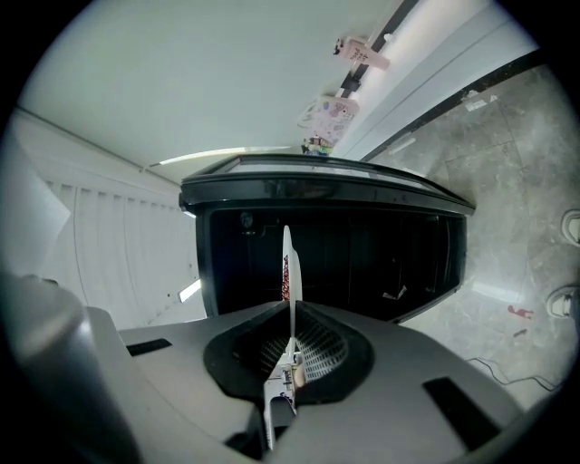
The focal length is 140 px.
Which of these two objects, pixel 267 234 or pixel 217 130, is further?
pixel 217 130

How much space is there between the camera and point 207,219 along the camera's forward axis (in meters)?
0.257

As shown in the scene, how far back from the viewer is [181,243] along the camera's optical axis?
2.712 metres

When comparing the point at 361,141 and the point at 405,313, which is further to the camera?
the point at 361,141

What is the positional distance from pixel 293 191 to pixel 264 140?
134.9 centimetres

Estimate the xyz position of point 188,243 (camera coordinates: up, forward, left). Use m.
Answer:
(-0.279, 3.018, 2.706)

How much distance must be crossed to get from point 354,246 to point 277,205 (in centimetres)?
50.5

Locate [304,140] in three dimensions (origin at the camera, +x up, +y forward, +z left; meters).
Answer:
(0.899, 1.184, -0.113)

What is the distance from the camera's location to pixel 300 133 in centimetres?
109.5

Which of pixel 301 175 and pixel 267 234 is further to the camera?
pixel 267 234

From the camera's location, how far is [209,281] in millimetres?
257

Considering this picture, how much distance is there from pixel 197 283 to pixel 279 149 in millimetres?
3189

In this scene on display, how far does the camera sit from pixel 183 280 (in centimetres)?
259.6

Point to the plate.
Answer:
[289,273]

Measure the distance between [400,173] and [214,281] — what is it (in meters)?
0.869

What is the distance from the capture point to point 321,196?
0.783 ft

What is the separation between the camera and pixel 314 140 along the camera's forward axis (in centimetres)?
105.2

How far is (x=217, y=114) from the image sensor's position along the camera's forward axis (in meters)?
0.814
